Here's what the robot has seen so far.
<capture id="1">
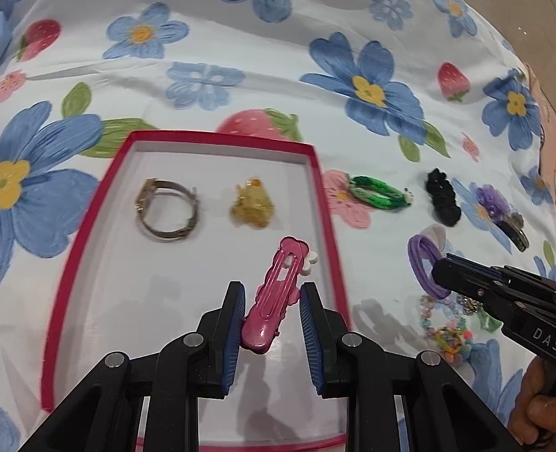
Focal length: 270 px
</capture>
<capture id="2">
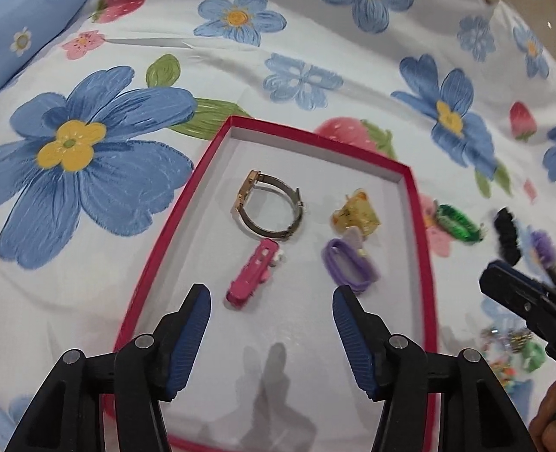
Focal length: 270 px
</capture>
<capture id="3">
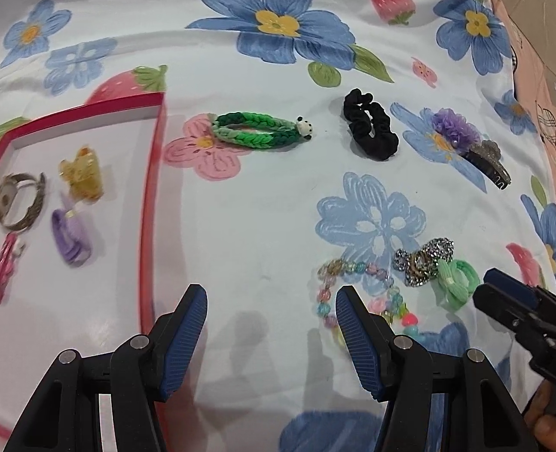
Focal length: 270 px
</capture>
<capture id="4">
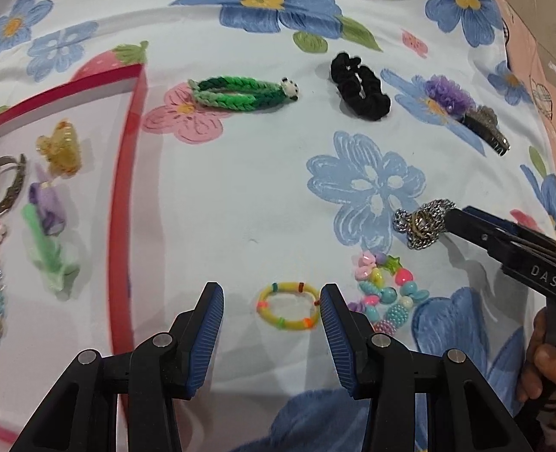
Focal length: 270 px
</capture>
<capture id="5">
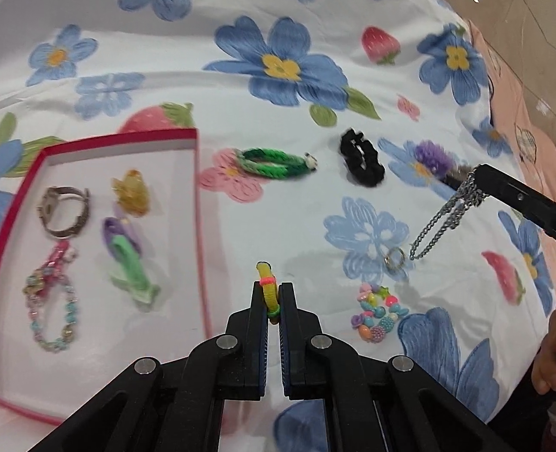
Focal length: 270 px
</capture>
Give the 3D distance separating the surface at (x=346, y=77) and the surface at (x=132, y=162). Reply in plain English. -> roughly 0.450 meters
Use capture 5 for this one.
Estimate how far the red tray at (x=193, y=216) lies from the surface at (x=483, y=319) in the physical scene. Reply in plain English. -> Roughly 0.333 meters.
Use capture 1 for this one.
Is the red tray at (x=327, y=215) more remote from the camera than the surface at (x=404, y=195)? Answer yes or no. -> no
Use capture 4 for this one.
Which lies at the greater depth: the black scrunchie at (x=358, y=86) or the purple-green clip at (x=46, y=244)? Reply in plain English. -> The black scrunchie, it's more distant.
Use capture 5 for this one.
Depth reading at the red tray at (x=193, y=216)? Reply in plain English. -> That's 0.235 meters.
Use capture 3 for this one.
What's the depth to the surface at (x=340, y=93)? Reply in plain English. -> It's 0.289 meters away.
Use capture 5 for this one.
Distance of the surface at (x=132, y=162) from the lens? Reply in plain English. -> Around 0.261 meters.
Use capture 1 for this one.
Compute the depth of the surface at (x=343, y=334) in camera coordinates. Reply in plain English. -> It's roughly 0.082 meters from the lens.
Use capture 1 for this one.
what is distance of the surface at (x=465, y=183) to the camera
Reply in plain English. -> Around 0.409 meters.
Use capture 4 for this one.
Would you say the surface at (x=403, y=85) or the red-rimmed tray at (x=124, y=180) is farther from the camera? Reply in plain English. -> The surface at (x=403, y=85), it's more distant.
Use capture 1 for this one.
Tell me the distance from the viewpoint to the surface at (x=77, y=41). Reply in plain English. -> That's 0.275 meters.
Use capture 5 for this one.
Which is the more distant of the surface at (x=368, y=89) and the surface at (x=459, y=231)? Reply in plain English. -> I'd go with the surface at (x=368, y=89).
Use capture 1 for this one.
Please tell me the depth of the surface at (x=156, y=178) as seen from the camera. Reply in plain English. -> Roughly 0.249 meters.
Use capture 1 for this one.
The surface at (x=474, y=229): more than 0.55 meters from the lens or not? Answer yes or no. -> no
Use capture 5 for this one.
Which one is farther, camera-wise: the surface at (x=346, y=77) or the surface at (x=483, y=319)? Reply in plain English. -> The surface at (x=346, y=77) is deeper.
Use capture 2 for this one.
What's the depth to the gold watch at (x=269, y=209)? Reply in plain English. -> Approximately 0.232 meters.
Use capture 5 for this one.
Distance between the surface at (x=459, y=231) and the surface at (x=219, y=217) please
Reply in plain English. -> That's roughly 0.321 meters.
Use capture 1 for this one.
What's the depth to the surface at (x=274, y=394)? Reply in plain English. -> The surface at (x=274, y=394) sits about 0.159 meters away.
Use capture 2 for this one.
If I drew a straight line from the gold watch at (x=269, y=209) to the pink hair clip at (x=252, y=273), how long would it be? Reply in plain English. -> They're about 0.069 meters apart.
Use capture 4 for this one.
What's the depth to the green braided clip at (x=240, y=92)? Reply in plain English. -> Close to 0.204 meters.
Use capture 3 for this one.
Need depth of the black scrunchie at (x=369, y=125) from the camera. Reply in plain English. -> The camera is 0.243 meters from the black scrunchie at (x=369, y=125).
